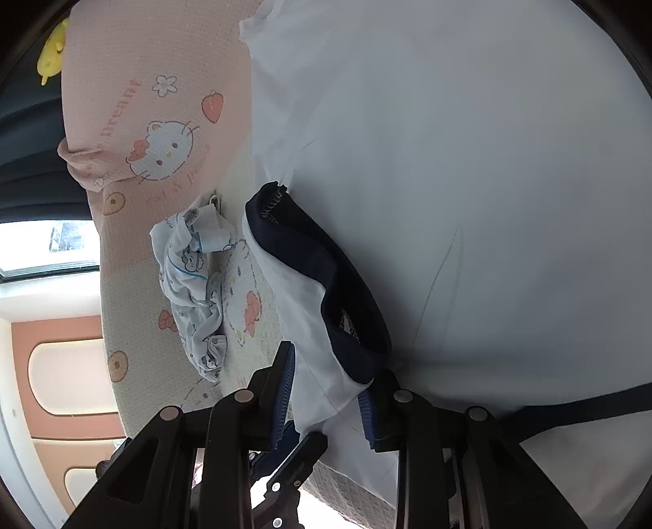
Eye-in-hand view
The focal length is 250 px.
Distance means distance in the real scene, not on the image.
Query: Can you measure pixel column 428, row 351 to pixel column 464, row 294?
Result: 2.7 cm
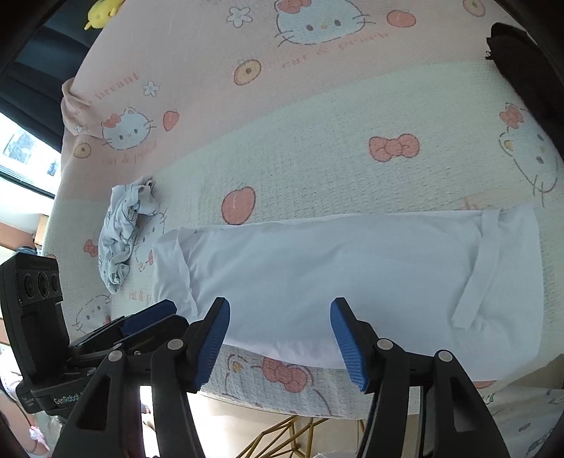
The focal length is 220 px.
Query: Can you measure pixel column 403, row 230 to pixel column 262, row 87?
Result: 35.0 cm
